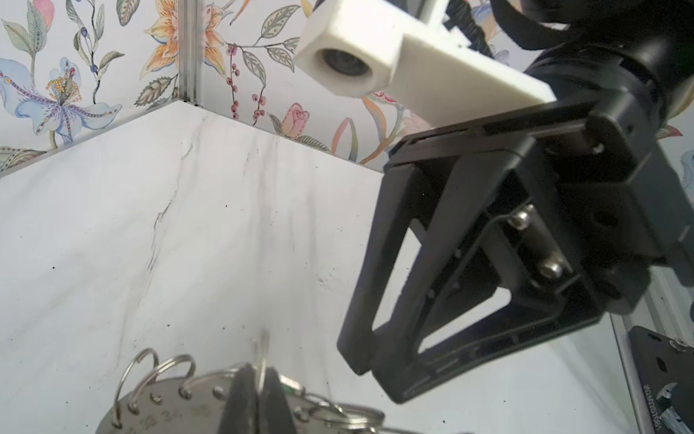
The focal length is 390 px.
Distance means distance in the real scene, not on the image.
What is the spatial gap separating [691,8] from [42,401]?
0.433 meters

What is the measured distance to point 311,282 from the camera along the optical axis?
434 millimetres

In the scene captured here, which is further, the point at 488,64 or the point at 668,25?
the point at 668,25

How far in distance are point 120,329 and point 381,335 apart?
27.8 cm

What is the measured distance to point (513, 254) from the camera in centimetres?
15.7

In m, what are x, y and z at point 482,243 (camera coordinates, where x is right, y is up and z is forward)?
(0.046, -0.008, 0.159)

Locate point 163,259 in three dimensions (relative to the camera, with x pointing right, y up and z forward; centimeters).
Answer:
(-19.9, -4.4, 40.2)

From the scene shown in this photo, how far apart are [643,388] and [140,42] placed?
777 mm

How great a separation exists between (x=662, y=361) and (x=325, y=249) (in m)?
0.326

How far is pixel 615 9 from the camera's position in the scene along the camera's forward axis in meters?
0.177

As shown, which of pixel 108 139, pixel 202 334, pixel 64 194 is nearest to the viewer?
pixel 202 334

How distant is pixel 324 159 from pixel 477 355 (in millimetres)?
522

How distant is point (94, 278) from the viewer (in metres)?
0.360

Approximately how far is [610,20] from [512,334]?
0.427ft

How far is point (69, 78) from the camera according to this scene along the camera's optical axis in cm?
51.2

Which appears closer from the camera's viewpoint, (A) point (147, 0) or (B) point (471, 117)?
(B) point (471, 117)

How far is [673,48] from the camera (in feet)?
0.638

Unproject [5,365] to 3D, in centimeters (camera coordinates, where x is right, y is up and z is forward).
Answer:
(-27.2, -11.3, 27.6)

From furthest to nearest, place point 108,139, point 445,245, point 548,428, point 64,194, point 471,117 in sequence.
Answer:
point 108,139
point 64,194
point 548,428
point 471,117
point 445,245

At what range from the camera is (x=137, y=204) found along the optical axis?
0.457 m

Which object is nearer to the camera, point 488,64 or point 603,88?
point 488,64

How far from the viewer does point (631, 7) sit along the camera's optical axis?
7.47 inches

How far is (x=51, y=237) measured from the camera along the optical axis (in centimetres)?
38.0
